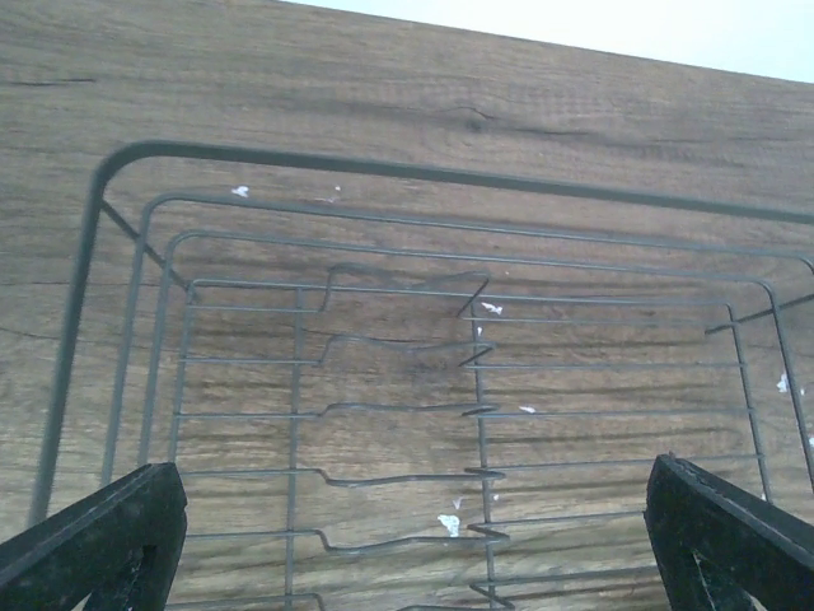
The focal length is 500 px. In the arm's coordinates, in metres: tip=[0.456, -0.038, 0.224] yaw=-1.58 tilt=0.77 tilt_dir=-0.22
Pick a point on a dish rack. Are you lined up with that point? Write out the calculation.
Dish rack: pixel (413, 410)
Where the gripper would land, going straight down: (344, 479)
Error right in the image ≈ 0.042 m
Error up in the image ≈ 0.040 m
Image right, in the arm's axes = (cos(yaw), sin(yaw)) = (cos(-1.58), sin(-1.58)) = (-0.009, -1.000)
Image up, in the arm's axes = (-sin(yaw), cos(yaw)) = (1.000, -0.009)
Move = error right × image right + error up × image up = 0.042 × (-0.009, -1.000) + 0.040 × (1.000, -0.009) = (0.040, -0.042) m
New position = tip + move = (0.456, -0.038) + (0.040, -0.042) = (0.496, -0.080) m
Length of the move = √(0.040² + (-0.042)²) = 0.058 m
Lined up (within 0.02 m)? 0.058 ≥ 0.02, so no
